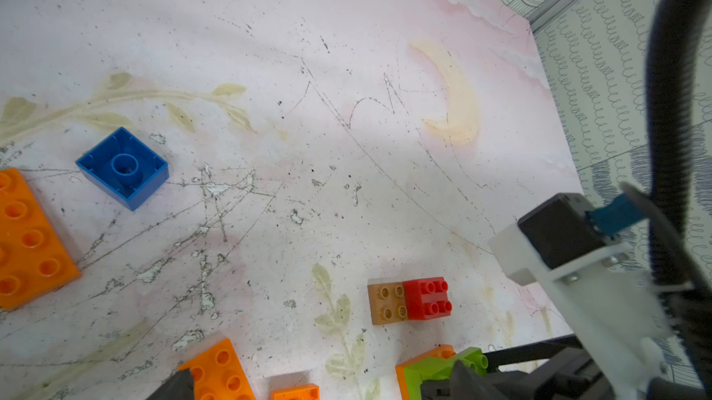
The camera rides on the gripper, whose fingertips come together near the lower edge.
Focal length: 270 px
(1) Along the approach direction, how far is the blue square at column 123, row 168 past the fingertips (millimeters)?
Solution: That'd be 99 millimeters.
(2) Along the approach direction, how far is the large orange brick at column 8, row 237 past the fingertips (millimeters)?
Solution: That'd be 56 millimeters.
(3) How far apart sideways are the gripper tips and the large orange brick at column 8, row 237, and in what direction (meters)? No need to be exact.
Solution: 0.16 meters to the left to line up with the large orange brick at column 8, row 237.
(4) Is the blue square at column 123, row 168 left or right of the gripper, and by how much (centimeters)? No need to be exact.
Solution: I'd say 12 centimeters to the left.
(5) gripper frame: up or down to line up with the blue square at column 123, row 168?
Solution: To aim directly at the blue square at column 123, row 168, the end effector must shift, in its own frame, up.
